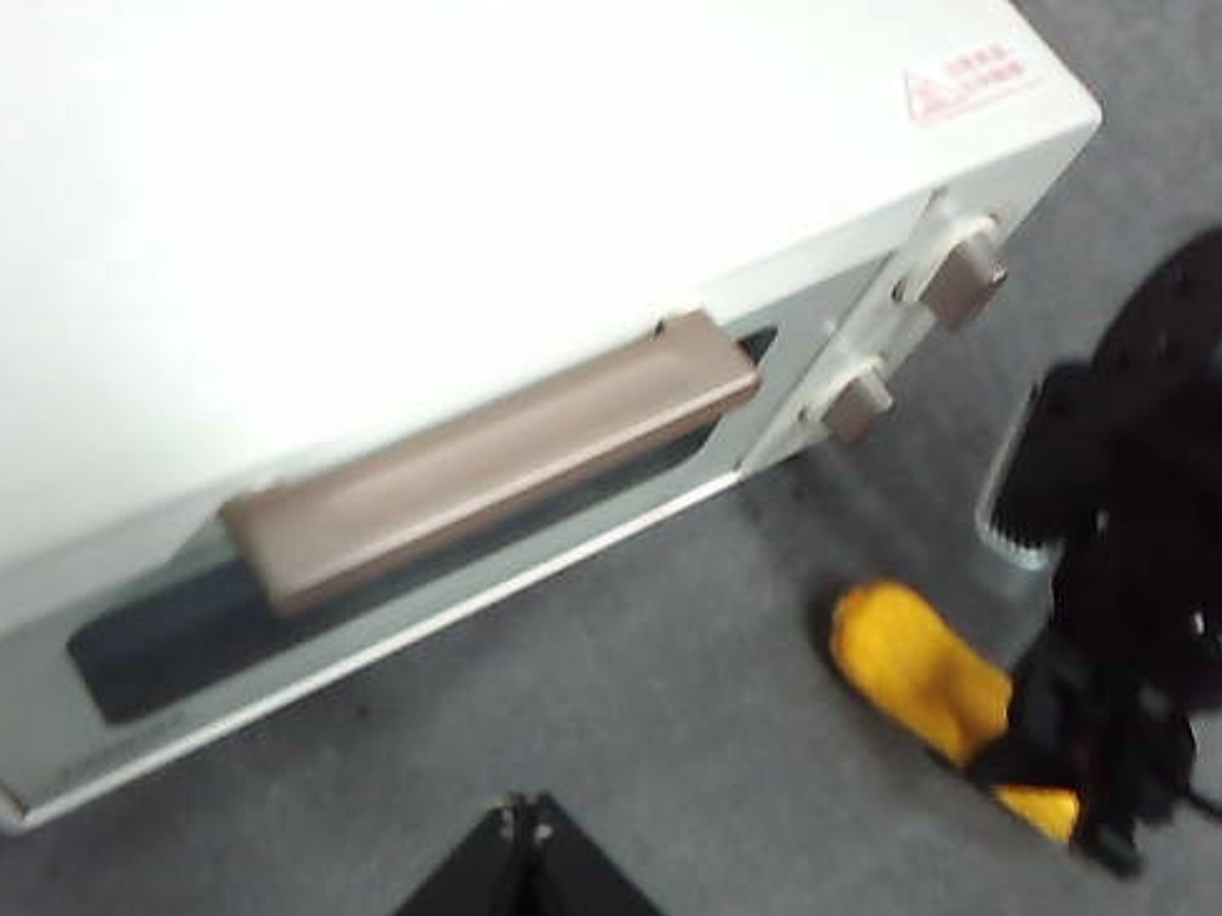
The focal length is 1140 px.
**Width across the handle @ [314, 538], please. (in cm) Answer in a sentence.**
The estimated width of the handle @ [314, 538] is 2.5 cm.

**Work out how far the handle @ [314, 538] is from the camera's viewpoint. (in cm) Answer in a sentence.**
The z-distance from the camera to the handle @ [314, 538] is 25.2 cm.

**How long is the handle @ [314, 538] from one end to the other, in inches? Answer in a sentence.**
A ruler laid along the handle @ [314, 538] would read about 5.2 in.

